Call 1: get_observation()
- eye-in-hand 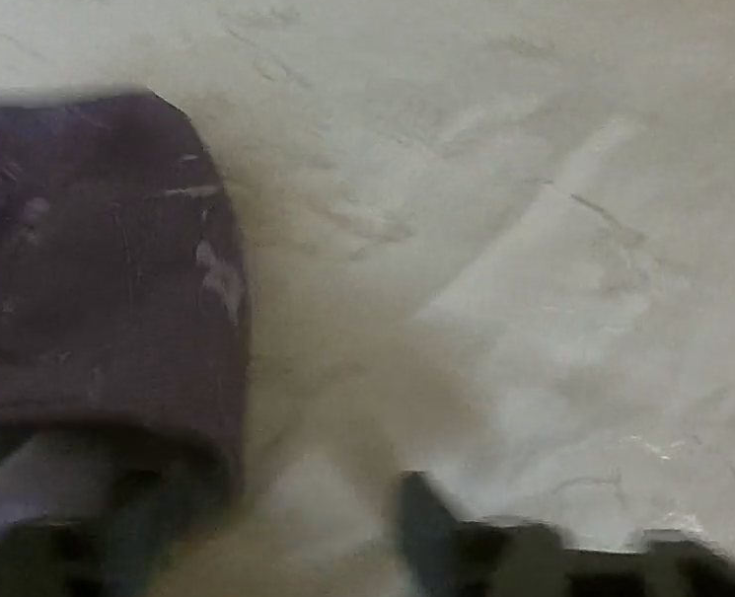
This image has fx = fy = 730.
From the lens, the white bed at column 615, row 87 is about 271 mm away.
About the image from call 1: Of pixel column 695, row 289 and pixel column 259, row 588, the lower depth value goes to pixel column 259, row 588.
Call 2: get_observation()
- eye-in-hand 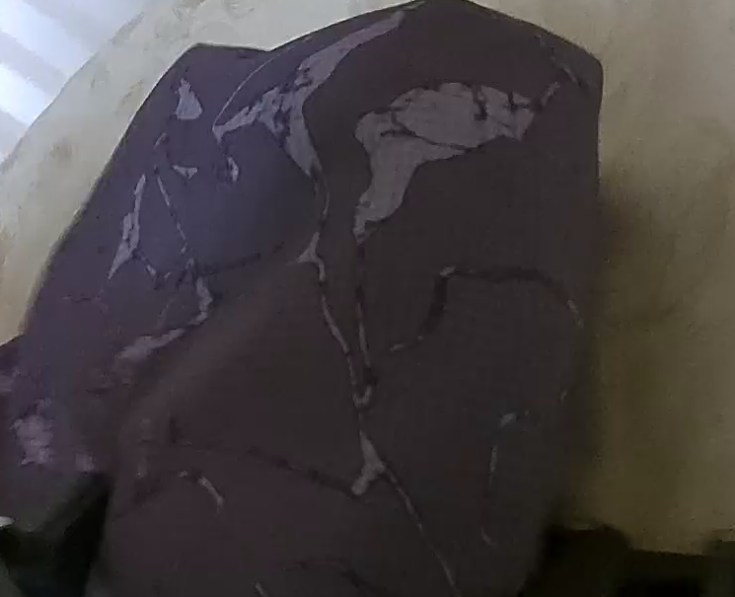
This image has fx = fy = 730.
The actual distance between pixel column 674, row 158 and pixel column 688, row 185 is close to 12 mm.
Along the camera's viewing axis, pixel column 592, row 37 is 232 mm out.
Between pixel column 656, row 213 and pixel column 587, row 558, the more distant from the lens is pixel column 656, row 213.
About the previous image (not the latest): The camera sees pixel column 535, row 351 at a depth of 181 mm.
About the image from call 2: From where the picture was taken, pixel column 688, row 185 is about 172 mm away.
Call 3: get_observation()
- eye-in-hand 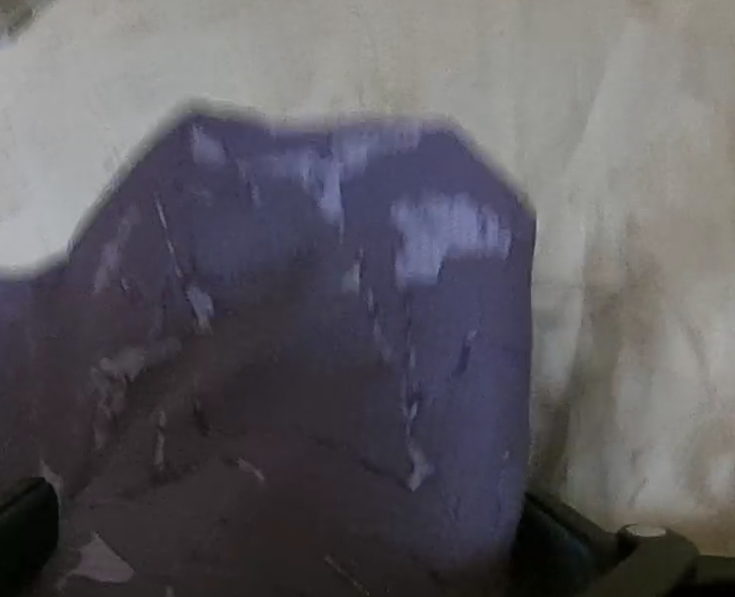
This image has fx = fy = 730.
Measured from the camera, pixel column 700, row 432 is 121 mm away.
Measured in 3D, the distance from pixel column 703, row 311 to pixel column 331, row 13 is 398 mm.
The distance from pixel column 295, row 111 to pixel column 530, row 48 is 131 mm.
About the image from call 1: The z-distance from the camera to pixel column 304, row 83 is 289 mm.
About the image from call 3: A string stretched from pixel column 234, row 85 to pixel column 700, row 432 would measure 397 mm.
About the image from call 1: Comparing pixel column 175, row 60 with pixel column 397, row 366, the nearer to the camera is pixel column 397, row 366.
